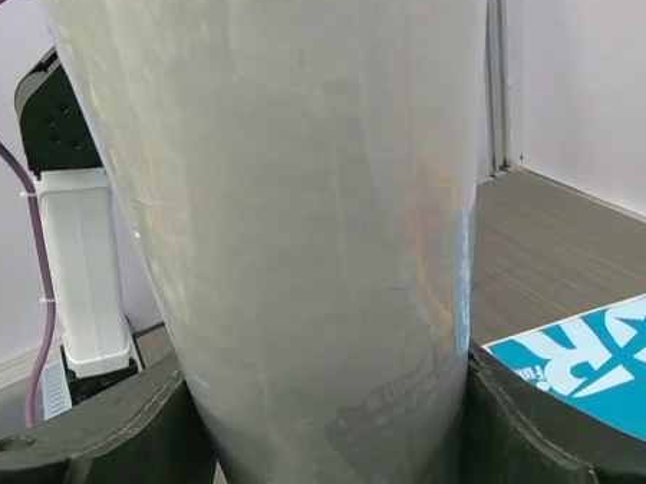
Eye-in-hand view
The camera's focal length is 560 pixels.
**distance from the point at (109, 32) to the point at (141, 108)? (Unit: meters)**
0.009 m.

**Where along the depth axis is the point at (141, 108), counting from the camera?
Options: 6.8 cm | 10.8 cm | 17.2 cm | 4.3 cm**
6.8 cm

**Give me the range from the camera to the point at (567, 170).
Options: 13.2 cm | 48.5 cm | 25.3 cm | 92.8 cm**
92.8 cm

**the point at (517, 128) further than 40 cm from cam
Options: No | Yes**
Yes

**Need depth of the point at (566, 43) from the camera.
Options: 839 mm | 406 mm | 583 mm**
839 mm

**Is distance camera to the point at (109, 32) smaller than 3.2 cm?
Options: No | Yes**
No

